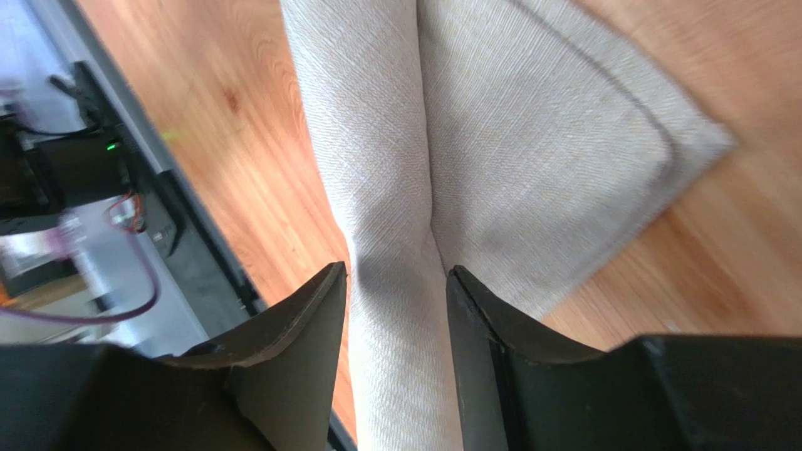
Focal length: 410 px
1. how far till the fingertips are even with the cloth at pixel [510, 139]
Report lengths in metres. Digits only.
0.03
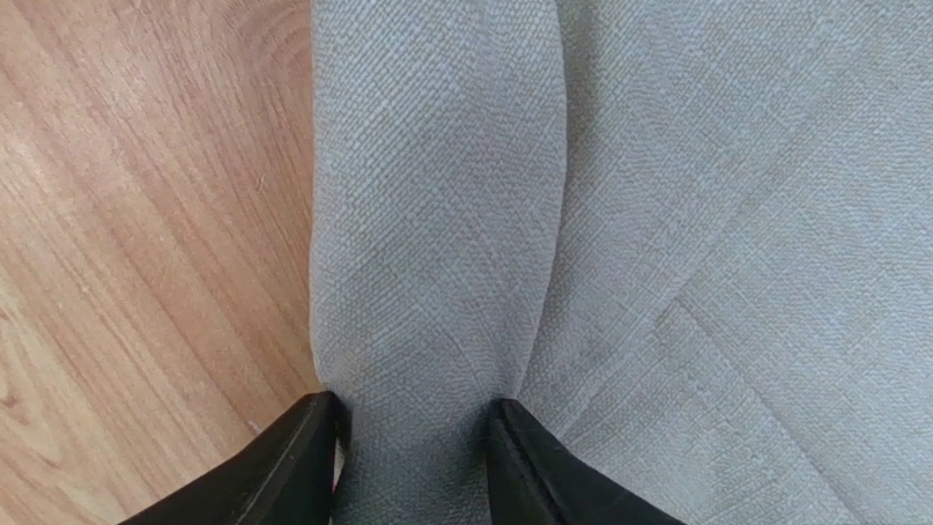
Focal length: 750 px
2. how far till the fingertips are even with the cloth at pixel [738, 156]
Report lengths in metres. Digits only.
0.04
